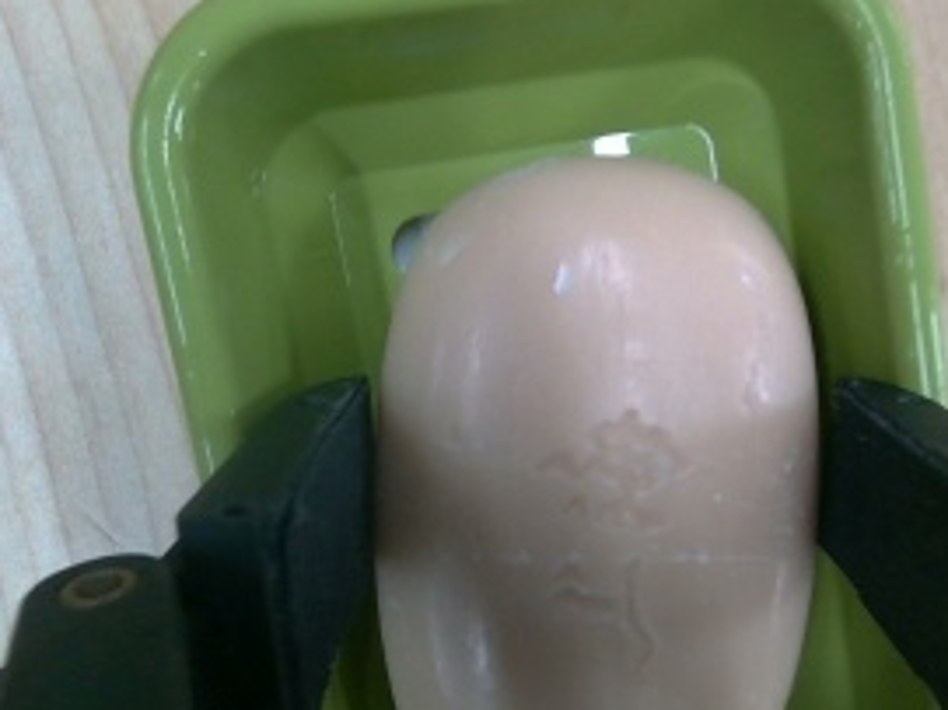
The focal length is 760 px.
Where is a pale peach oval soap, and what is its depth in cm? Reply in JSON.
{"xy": [599, 400], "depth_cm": 7.4}
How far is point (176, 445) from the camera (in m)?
0.12
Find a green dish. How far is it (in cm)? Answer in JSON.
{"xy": [341, 103], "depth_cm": 10.1}
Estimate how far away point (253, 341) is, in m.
0.09
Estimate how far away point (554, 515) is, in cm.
7.7
